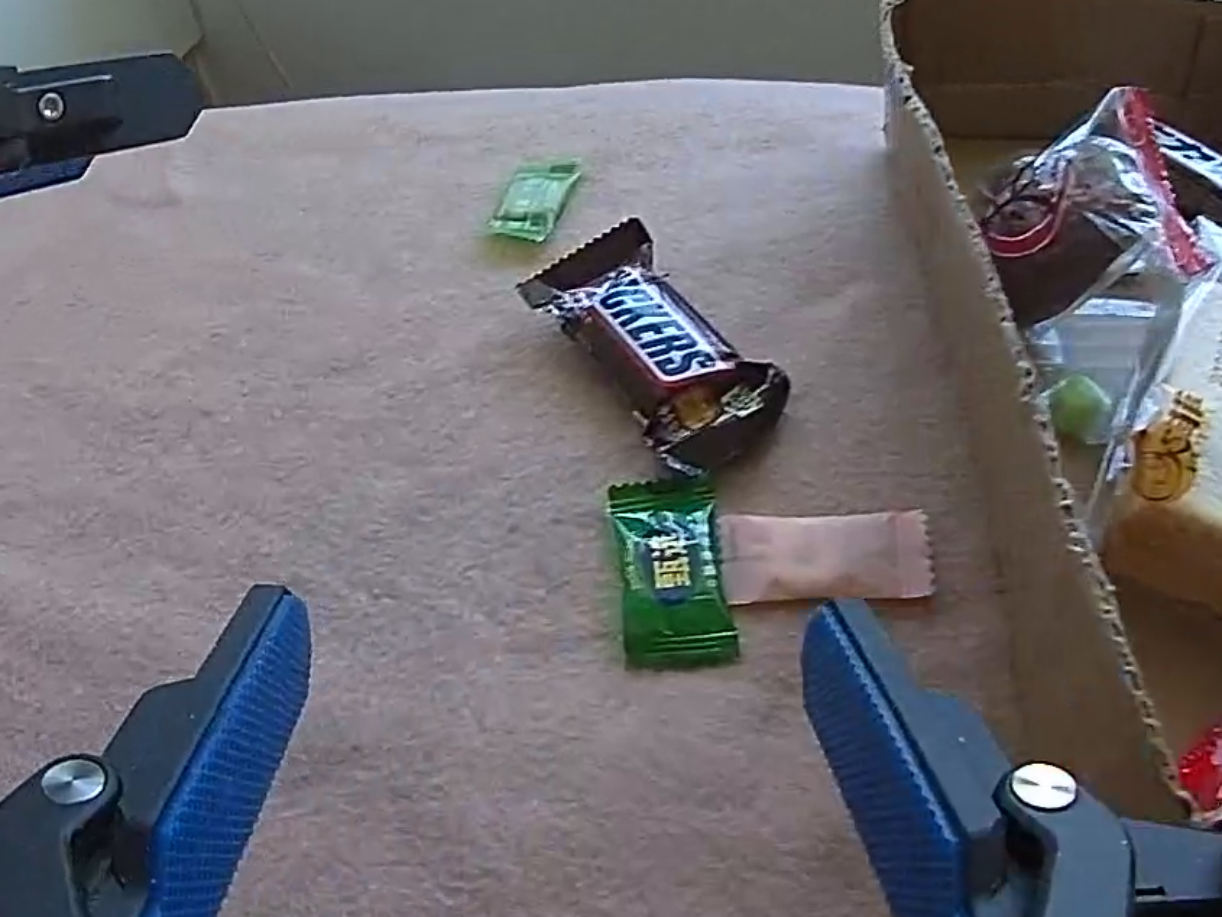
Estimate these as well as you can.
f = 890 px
**Question:** Imagine arms parked at each side of the frame. Which arm, left or right, would need to stretch more to reach the pale pink sachet at (826, 560)?
**Answer:** Left.

**Question:** If the two were slid sideways, each keeping its distance from the camera, until they overlapped in the picture, which of the small light green packet at (537, 198) or the dark green candy at (670, 574) would be on top?
**Answer:** The dark green candy.

**Question:** If a scanner swept across the photo starting from its right edge, which would it reach first, the small light green packet at (537, 198) or the pale pink sachet at (826, 560)?
**Answer:** The pale pink sachet.

